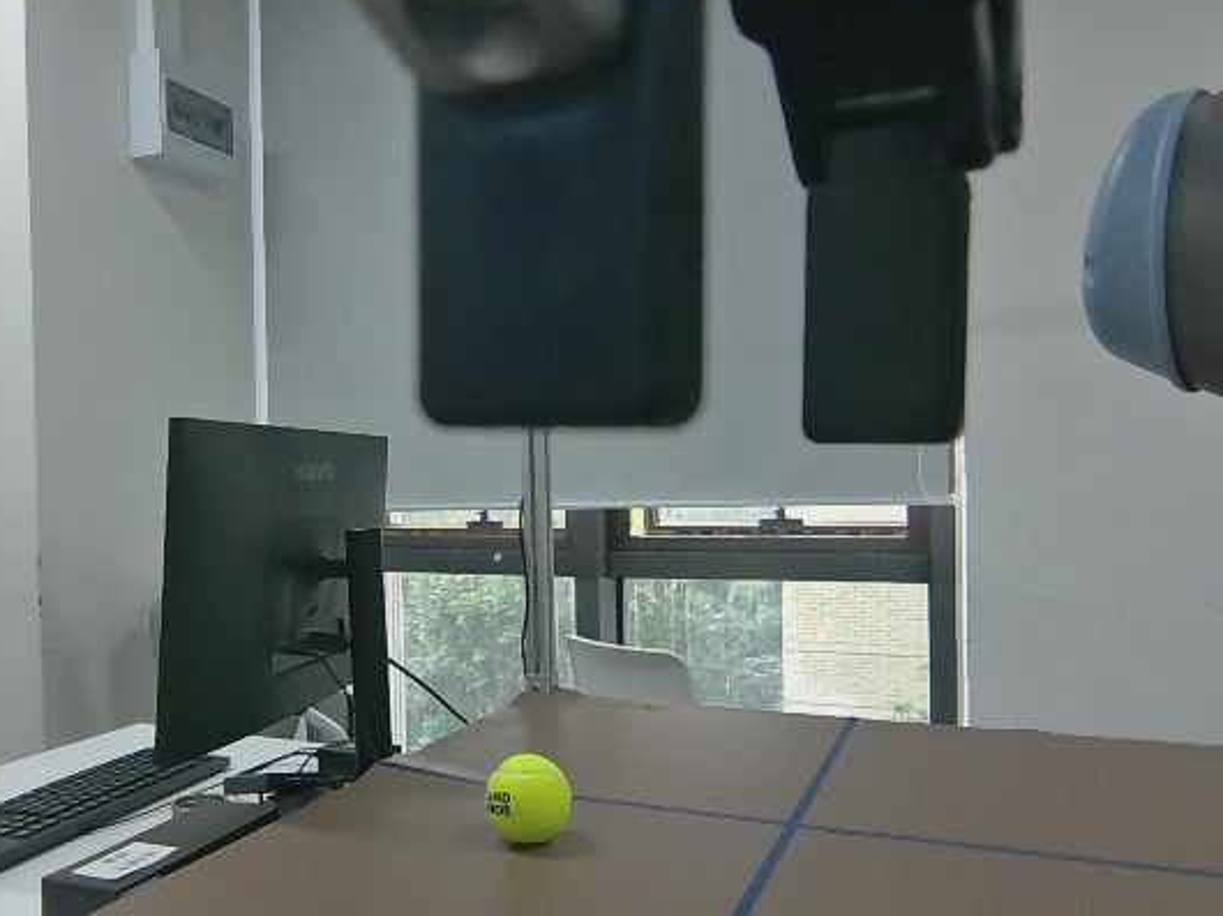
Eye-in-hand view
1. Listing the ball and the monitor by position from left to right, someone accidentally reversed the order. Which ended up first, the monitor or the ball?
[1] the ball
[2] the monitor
[1]
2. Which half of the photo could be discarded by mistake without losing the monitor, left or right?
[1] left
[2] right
[2]
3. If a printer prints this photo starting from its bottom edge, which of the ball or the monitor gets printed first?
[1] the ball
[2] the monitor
[1]
